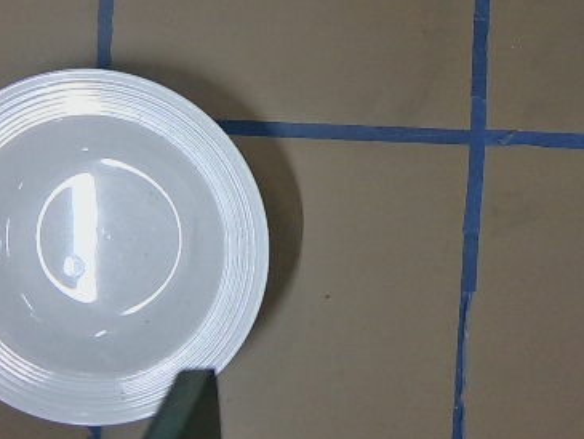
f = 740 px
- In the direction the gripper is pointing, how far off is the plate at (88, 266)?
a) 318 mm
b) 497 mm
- a)
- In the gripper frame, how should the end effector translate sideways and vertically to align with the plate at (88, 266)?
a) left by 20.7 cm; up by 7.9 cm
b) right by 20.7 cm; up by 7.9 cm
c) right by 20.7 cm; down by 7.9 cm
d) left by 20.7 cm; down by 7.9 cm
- d)
